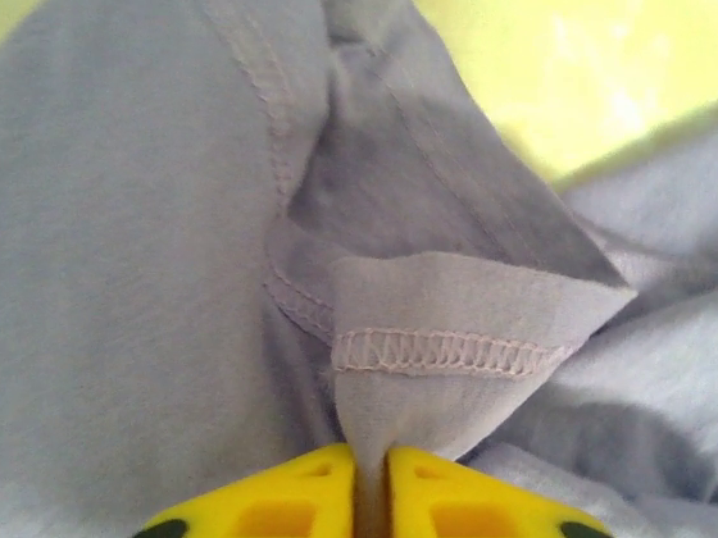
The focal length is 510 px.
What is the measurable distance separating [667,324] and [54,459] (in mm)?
160

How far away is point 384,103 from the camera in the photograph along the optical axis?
0.13 metres

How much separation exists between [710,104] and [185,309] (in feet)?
0.56

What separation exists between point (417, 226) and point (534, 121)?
48 millimetres

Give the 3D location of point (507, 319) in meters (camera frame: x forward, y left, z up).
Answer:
(0.111, -0.033, -0.011)

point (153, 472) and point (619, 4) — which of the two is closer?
point (153, 472)

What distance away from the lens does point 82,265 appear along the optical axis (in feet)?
0.38

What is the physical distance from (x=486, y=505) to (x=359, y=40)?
113 millimetres

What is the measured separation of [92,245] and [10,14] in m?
0.06

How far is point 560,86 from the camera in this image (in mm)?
146

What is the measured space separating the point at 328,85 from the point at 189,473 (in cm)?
10.1

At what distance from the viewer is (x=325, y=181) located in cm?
13.4

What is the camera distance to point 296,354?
127mm

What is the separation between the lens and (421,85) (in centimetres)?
13.4

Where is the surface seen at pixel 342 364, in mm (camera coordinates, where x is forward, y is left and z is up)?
(98, 3, -19)

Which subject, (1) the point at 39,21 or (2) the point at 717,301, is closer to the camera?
(1) the point at 39,21

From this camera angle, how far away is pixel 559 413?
0.14 metres

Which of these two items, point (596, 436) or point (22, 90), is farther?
point (596, 436)

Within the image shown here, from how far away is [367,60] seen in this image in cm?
13.2

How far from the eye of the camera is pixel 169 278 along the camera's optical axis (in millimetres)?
118

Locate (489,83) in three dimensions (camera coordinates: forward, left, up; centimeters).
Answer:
(14.1, -3.6, 5.2)
